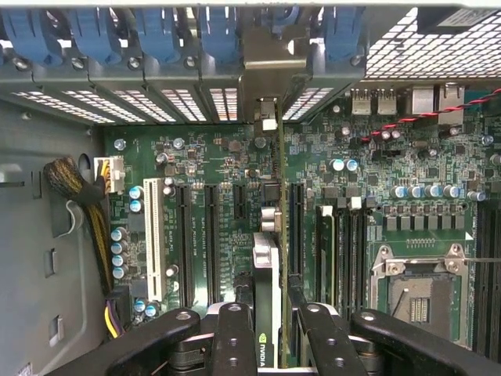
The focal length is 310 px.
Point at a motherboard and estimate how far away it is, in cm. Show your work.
Location: (383, 204)
Edge pixels: (109, 202), (477, 227)
Size in pixels = sqrt((477 - 109)**2 + (227 - 202)**2) = 369 px
Real size ~ 27.6 cm
Depth = focal length * real size / size in pixels = 310 * 27.6 / 369 = 23.2 cm
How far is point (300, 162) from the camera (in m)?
0.225
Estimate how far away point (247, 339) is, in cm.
8.7
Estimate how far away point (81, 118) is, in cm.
18.3
